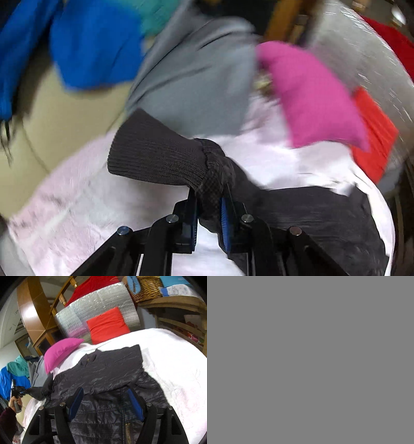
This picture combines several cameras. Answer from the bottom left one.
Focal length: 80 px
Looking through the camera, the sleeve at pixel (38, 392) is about 29.5 cm away.
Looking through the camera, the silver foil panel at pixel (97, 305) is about 70.1 cm away.
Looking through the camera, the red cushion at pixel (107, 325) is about 71.2 cm away.
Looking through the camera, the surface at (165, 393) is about 16.0 cm away.
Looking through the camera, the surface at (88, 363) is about 42.5 cm away.
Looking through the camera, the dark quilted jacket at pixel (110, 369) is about 28.0 cm away.
